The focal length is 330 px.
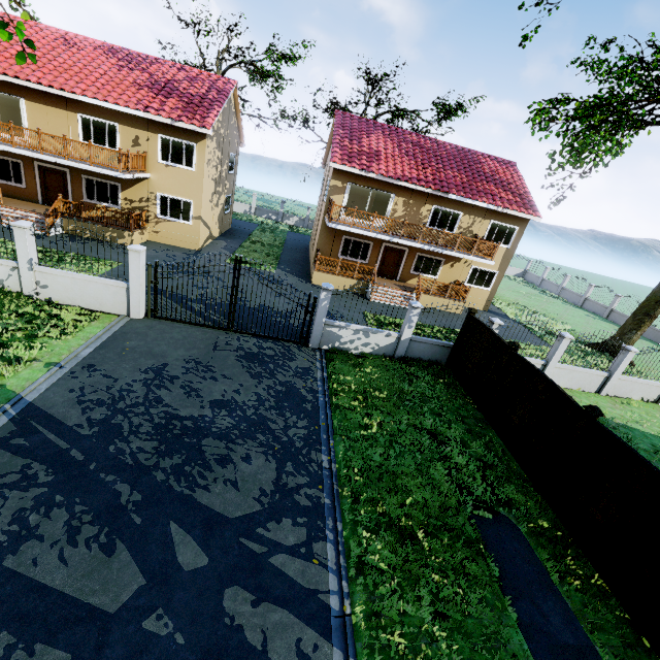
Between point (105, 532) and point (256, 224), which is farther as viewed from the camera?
point (256, 224)

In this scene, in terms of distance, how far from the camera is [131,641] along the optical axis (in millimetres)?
4234

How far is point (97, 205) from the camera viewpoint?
1922cm

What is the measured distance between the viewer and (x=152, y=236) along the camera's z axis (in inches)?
794

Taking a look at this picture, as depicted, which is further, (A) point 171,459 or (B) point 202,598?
(A) point 171,459

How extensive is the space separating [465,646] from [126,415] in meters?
7.71

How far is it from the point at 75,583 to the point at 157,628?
1352 mm

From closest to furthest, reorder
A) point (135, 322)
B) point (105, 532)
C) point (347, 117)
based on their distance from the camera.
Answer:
point (105, 532) → point (135, 322) → point (347, 117)

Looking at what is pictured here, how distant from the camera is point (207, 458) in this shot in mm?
7000

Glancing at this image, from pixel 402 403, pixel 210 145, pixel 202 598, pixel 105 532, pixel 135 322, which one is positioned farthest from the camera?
pixel 210 145

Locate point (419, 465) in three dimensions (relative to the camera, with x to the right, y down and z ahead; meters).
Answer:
(2.19, 3.33, 8.09)

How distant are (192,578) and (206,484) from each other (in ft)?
5.45

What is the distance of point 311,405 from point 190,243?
616 inches

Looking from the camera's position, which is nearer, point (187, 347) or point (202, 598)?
point (202, 598)

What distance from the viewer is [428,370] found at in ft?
41.5

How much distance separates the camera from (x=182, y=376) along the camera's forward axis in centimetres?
921

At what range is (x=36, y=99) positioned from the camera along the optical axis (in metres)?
16.9

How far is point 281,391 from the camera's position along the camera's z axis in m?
9.68

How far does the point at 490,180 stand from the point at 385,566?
2291 cm

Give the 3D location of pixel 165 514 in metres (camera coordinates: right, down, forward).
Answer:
(-2.87, 3.22, 5.77)

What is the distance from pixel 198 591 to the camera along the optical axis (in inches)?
192

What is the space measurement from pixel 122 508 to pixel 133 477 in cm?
63

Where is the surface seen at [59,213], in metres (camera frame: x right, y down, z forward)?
(-14.24, -6.10, 17.36)
